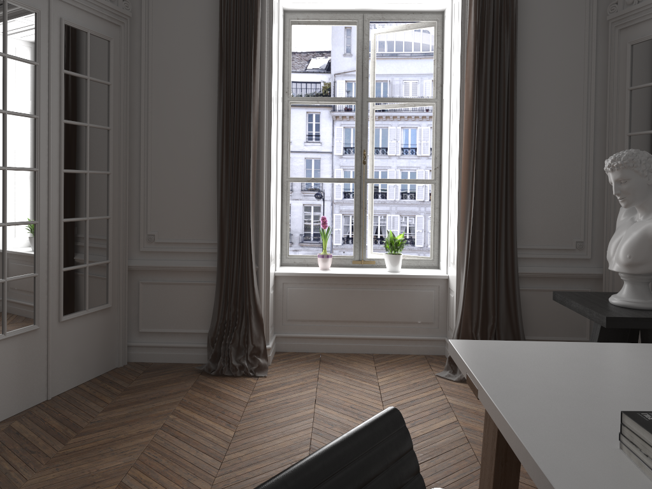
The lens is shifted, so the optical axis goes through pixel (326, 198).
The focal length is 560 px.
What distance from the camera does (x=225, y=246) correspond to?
4380 millimetres

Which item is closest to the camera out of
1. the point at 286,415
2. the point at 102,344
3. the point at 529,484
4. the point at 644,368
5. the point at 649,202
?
the point at 644,368

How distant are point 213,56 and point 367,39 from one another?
1.45m

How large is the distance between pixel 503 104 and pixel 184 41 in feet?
8.35

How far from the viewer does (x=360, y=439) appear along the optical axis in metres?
1.13

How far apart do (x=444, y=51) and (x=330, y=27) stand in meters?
3.25

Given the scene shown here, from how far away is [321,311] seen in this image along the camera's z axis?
4.84 m

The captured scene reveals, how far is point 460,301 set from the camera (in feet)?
14.3

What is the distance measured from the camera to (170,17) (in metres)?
4.47

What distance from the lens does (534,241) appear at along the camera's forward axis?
175 inches

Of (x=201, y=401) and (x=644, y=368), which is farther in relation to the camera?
(x=201, y=401)

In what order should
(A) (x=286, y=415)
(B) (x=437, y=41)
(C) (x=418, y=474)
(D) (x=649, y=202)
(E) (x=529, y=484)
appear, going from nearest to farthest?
(C) (x=418, y=474), (E) (x=529, y=484), (D) (x=649, y=202), (A) (x=286, y=415), (B) (x=437, y=41)

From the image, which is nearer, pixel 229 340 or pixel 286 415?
pixel 286 415

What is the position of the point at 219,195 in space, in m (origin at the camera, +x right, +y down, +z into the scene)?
(-0.82, -0.03, 4.36)

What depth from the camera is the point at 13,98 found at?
339cm

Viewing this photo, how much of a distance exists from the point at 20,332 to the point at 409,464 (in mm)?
3043

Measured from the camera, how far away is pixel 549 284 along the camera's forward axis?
4440 millimetres

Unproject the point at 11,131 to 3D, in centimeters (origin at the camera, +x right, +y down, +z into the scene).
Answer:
(-189, -40, 338)

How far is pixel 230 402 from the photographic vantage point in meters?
3.68

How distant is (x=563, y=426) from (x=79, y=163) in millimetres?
3465

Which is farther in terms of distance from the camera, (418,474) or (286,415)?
(286,415)

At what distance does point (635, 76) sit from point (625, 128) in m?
0.38

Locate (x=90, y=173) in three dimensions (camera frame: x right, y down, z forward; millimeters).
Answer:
(-1683, -181, 4026)
